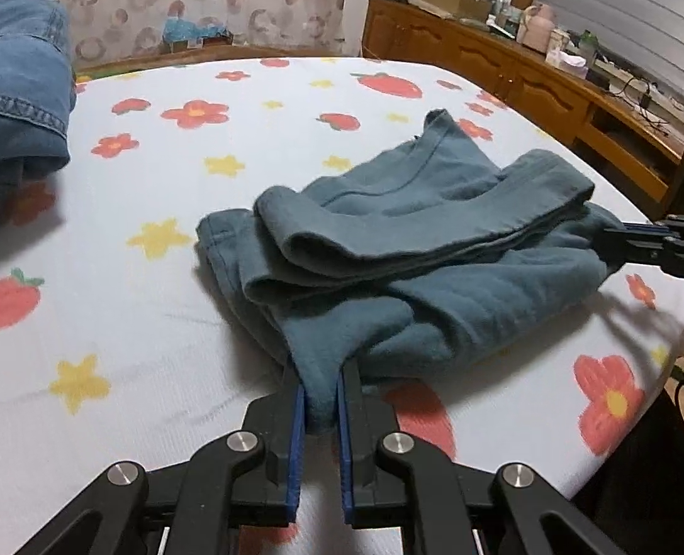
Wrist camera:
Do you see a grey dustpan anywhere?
No
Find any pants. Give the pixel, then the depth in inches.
(393, 252), 5.2 inches
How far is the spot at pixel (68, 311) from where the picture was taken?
5.2 inches
